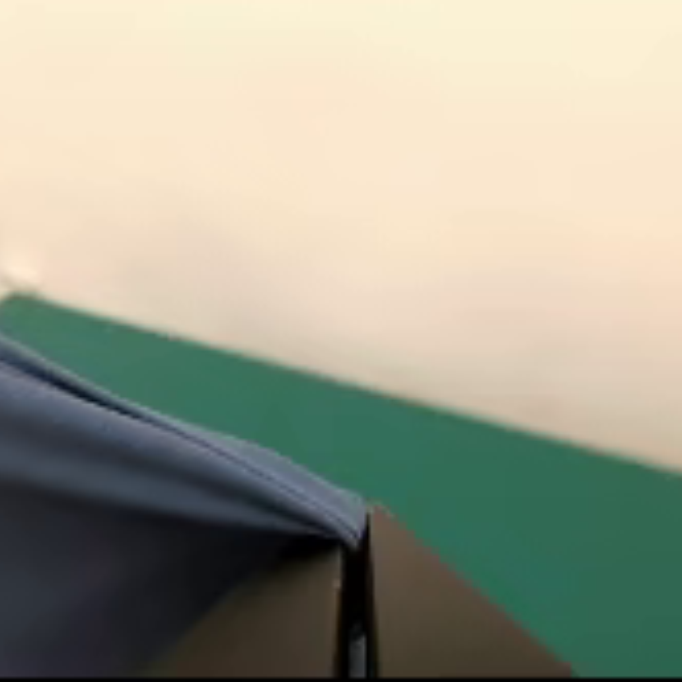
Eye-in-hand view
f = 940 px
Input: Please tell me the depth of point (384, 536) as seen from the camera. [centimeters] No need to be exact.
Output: About 15 cm from the camera.
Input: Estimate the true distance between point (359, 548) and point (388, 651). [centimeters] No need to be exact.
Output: ~3 cm
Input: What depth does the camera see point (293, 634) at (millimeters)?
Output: 112 mm from the camera.
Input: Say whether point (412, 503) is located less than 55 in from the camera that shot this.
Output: Yes
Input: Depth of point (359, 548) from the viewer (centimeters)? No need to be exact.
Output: Estimated at 14 cm.
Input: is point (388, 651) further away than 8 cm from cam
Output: Yes
